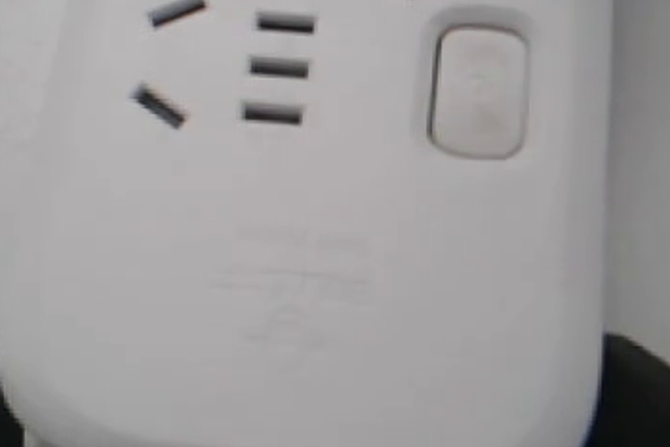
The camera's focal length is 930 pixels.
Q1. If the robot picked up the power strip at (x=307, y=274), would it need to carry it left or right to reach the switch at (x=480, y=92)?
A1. right

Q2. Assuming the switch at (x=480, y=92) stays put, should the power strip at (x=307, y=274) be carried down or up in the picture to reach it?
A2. up

